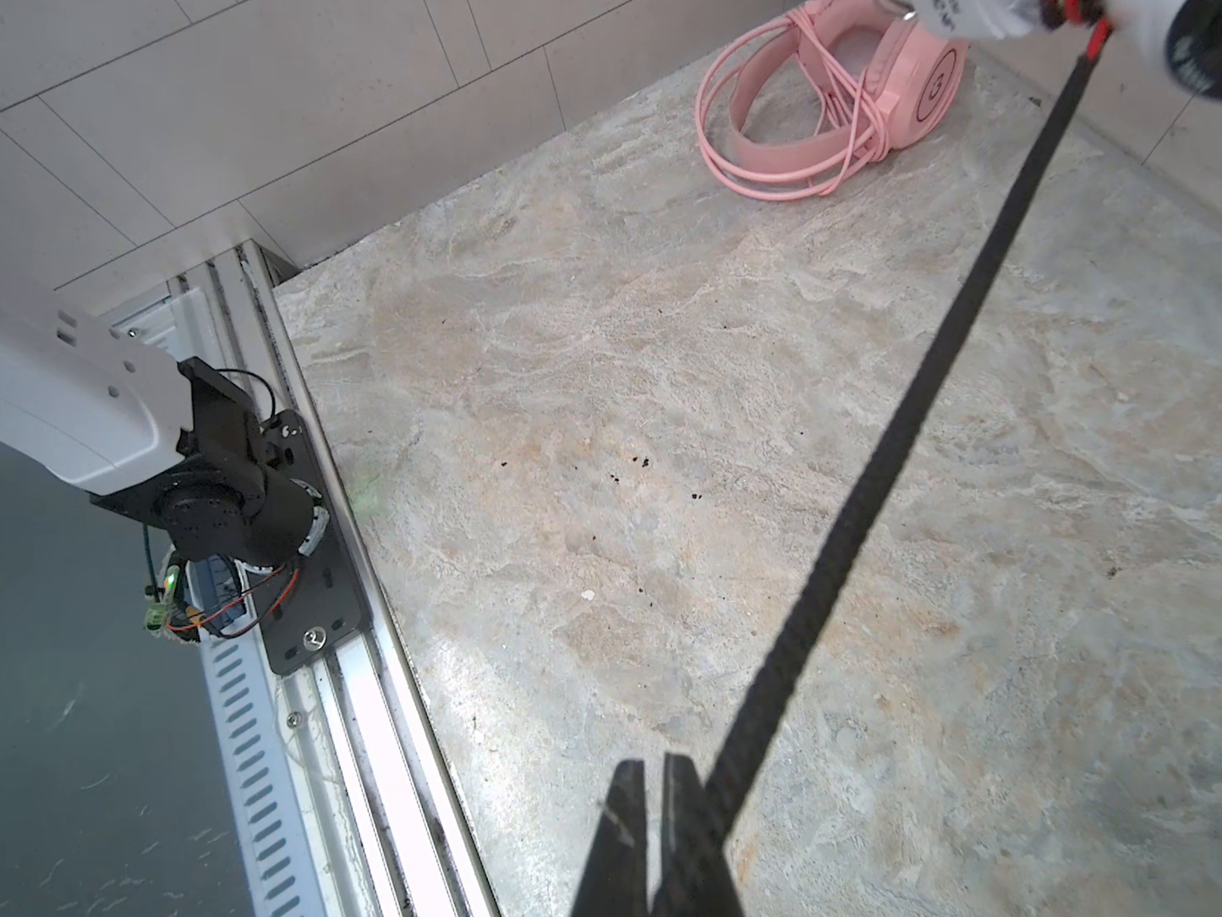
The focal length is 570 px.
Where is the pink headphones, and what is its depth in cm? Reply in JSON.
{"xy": [888, 112], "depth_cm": 46.6}
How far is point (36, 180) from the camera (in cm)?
46.1
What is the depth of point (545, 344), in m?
0.49
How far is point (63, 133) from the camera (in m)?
0.45
